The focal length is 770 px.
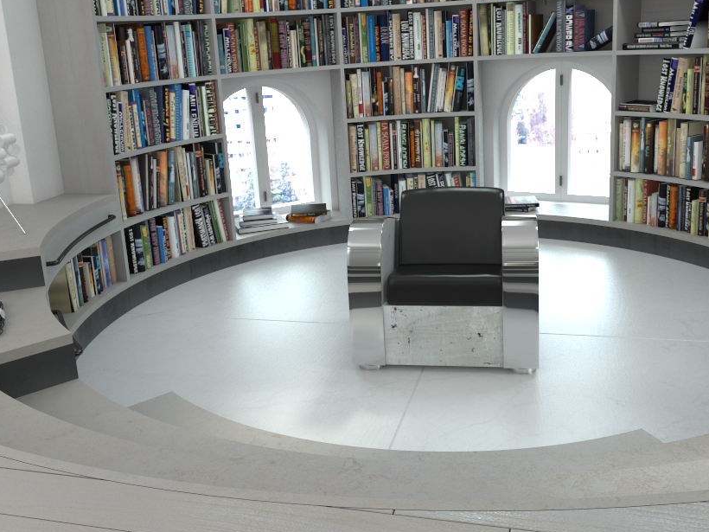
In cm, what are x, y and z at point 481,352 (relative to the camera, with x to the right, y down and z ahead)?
(55, 37, 338)

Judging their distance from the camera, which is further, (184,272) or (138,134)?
(184,272)

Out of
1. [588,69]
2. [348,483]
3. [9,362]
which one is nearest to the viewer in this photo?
[348,483]

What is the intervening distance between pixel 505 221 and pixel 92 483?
7.48ft

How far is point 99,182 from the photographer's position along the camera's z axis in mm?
4288

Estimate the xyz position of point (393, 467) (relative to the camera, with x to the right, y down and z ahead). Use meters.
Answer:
(0.11, 0.54, 2.10)

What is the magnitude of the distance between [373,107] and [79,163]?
6.91 feet

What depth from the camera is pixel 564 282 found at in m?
4.52

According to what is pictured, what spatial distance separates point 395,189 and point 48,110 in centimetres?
247

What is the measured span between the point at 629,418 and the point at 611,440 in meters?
0.53

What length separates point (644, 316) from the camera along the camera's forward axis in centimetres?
395

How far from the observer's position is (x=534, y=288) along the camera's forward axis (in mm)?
3246

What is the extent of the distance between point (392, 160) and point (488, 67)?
3.27 feet

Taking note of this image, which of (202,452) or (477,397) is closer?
(202,452)

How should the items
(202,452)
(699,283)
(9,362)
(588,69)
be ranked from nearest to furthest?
1. (202,452)
2. (9,362)
3. (699,283)
4. (588,69)

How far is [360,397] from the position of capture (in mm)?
3261

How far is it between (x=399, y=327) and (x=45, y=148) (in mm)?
2268

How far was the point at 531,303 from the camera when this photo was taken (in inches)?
129

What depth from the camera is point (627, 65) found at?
4903mm

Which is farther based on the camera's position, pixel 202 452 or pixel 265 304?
pixel 265 304

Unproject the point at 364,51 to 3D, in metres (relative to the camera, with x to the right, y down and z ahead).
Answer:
(0.07, -1.51, 5.34)

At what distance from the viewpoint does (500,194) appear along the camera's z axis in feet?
12.3

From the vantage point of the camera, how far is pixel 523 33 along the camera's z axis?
5.16 m
